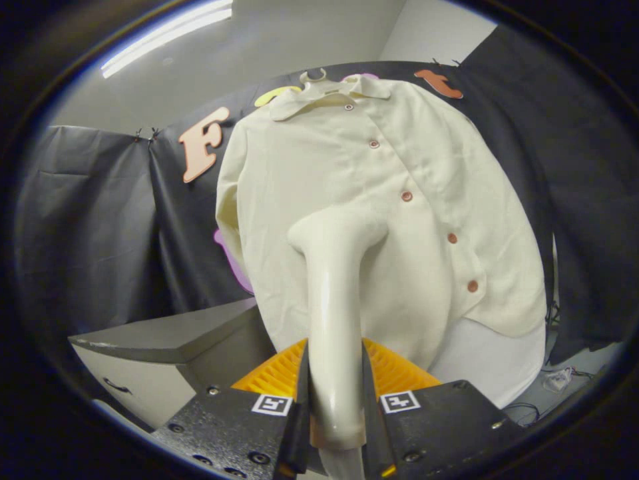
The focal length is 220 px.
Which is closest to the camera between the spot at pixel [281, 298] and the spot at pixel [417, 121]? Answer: spot at pixel [281, 298]
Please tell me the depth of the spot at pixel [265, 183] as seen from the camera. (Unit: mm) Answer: 284
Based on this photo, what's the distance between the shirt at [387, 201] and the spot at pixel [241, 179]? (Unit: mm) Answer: 204
